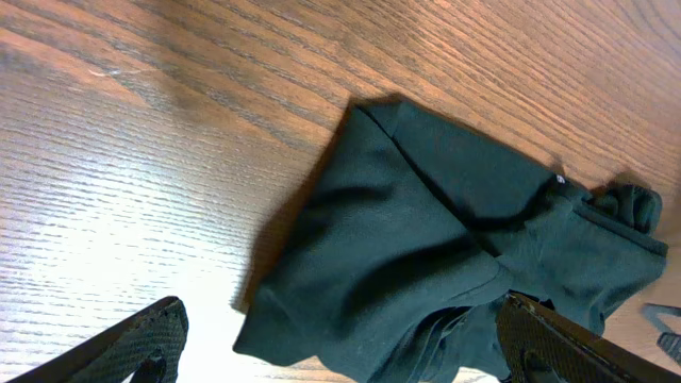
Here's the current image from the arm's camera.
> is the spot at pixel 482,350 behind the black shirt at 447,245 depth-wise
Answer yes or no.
Yes
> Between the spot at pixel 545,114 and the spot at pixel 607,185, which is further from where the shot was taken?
The spot at pixel 607,185
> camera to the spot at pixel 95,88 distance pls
Approximately 171 millimeters
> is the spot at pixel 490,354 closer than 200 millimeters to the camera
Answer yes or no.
No
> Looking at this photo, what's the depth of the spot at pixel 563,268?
Approximately 317 millimeters
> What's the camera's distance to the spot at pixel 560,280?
Approximately 318 millimeters
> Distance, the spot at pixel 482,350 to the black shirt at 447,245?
Approximately 151 millimeters
